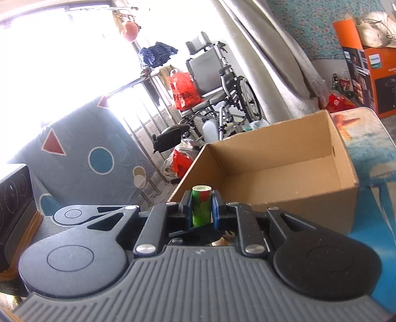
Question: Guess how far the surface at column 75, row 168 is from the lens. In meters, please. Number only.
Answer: 1.104

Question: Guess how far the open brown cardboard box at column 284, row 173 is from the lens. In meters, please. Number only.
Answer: 0.405

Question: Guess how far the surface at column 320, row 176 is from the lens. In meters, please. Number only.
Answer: 0.334

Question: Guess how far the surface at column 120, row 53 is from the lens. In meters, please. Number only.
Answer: 1.824

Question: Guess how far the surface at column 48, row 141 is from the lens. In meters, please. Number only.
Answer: 0.971

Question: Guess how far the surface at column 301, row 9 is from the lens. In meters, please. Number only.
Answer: 1.178

